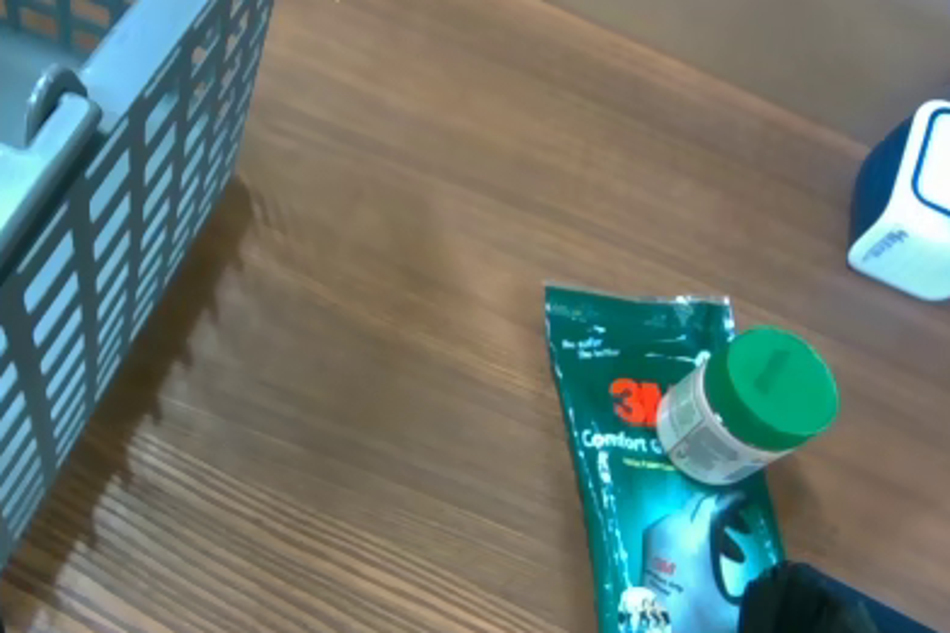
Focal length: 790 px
If one sentence says the jar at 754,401 is not left of centre and another says the jar is not right of centre, which sentence is correct, the first or the second? Answer: the first
In top-left-origin pixel coordinates, would checking whether the y of the packet at 684,534 exceeds the y of the jar return true? Answer: yes
Scanning the photo from top to bottom, which of the jar or the packet at 684,534 would you reach last? Answer: the packet
